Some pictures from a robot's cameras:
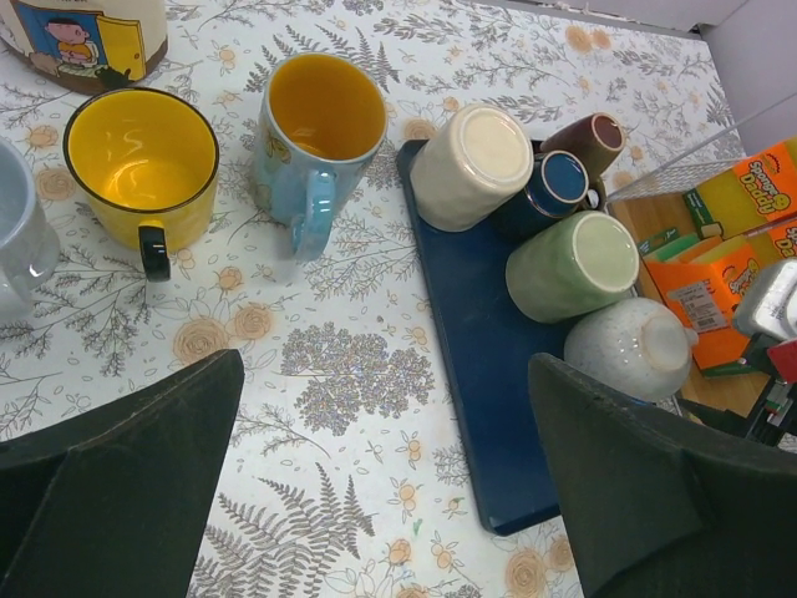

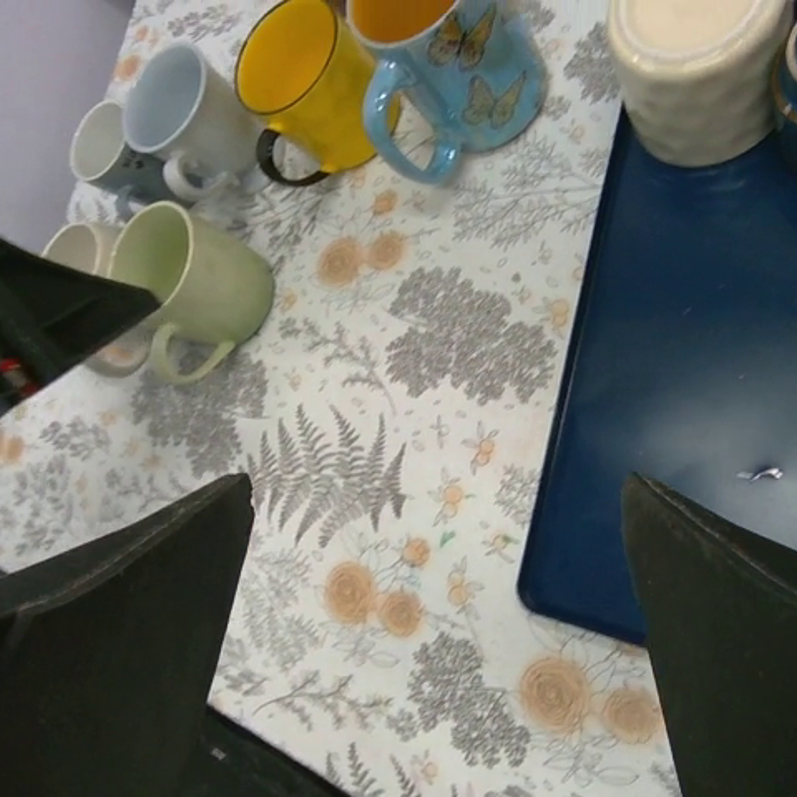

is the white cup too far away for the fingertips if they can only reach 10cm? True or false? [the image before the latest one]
True.
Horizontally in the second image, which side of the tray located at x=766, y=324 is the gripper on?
Left.
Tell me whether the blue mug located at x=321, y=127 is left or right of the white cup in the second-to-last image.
Left.
